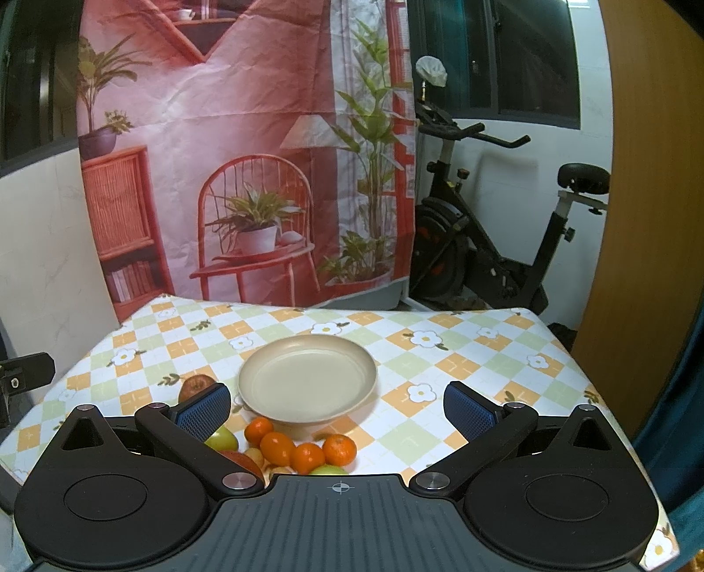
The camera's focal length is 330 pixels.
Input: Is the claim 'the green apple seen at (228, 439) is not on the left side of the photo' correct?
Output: no
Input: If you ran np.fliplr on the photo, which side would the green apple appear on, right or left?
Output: right
